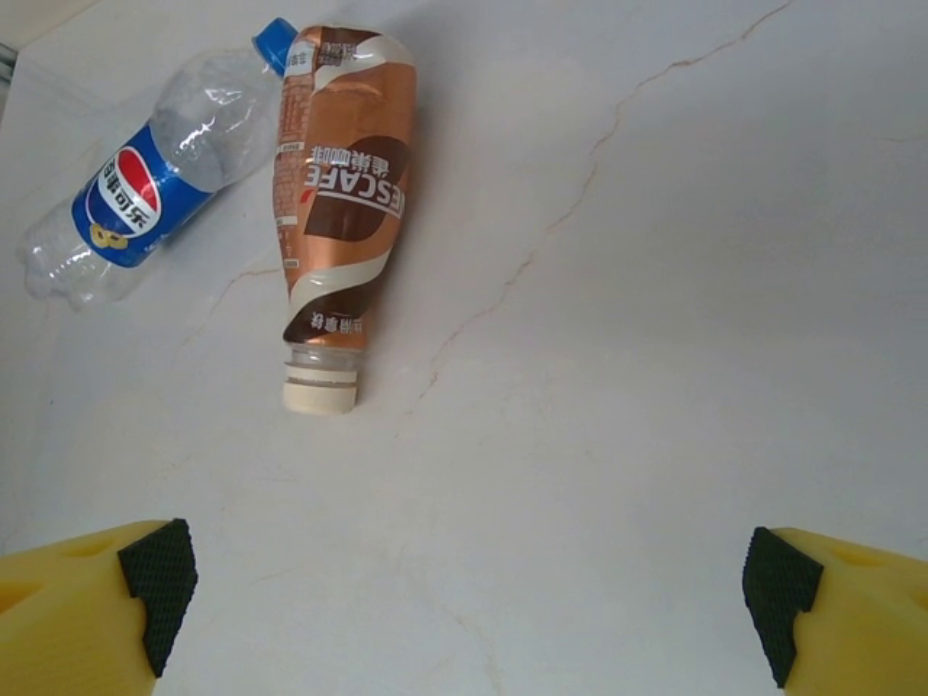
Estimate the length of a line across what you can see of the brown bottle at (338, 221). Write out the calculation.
Actual span ≈ 5.4 cm
Opposite edges: (275, 215), (401, 227)
Apparent span = sqrt((401 - 275)^2 + (227 - 215)^2) = 127 px
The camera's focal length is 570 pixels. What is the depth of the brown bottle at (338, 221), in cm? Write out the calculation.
Depth = focal length * actual span / apparent span = 570 * 5.4 / 127 = 24.2 cm
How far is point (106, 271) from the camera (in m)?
0.352
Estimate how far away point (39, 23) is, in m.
0.580
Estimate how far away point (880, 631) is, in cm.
6.6
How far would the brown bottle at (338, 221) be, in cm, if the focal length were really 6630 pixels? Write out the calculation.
Depth = focal length * actual span / apparent span = 6630 * 5.4 / 127 = 281.9 cm
